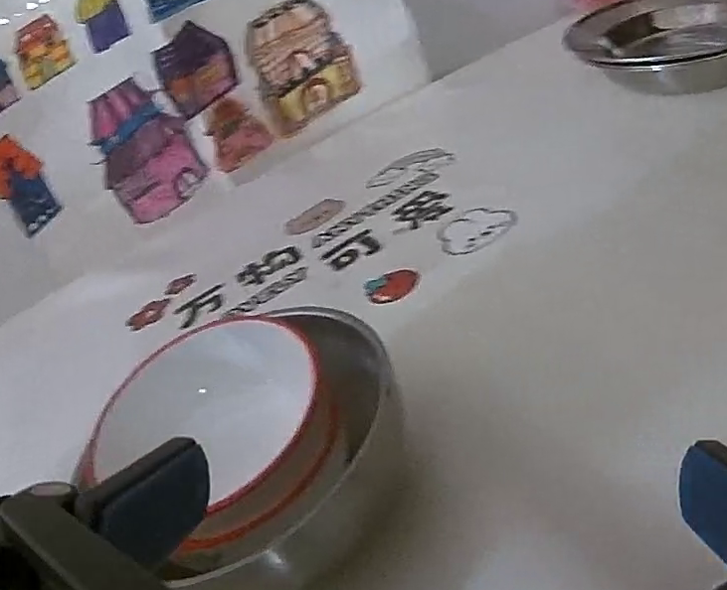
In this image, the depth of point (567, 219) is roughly 358 mm.
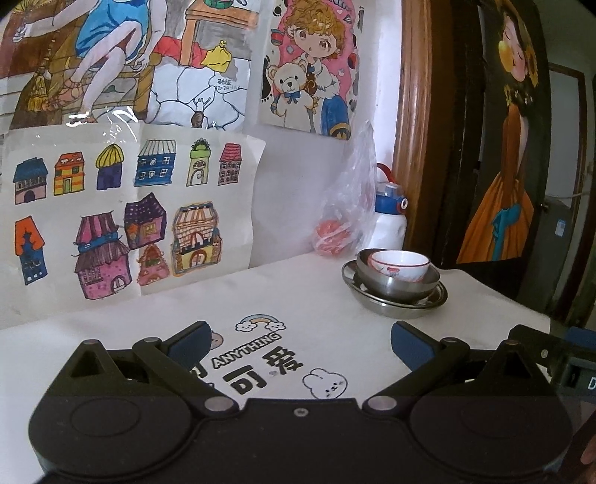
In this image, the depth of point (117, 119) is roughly 252 mm.
